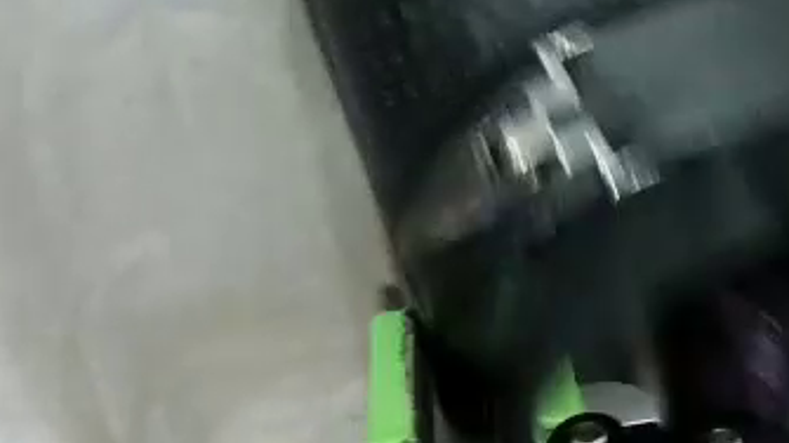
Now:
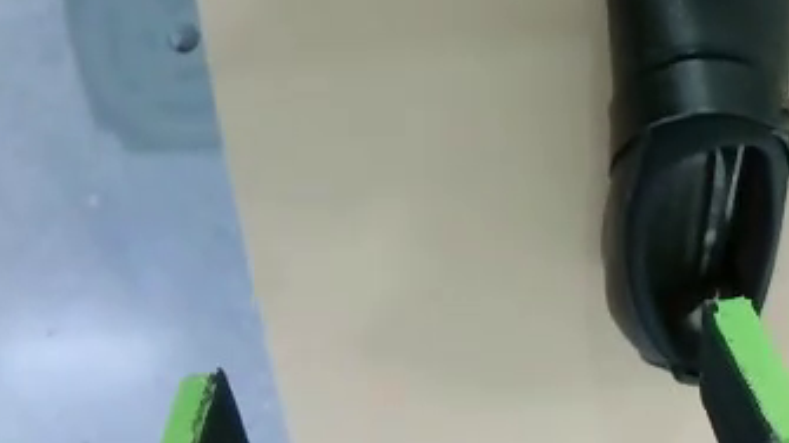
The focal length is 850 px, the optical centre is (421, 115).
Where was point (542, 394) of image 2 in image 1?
out of view
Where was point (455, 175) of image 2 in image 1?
out of view
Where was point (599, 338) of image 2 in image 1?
out of view
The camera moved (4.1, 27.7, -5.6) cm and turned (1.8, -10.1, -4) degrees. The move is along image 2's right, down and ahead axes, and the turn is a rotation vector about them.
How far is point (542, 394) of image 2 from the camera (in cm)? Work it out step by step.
Match in image 1: out of view, so can't triangulate
Depth ≈ 44.9 cm
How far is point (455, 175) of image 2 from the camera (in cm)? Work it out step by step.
Match in image 1: out of view, so can't triangulate
Depth ≈ 40.6 cm
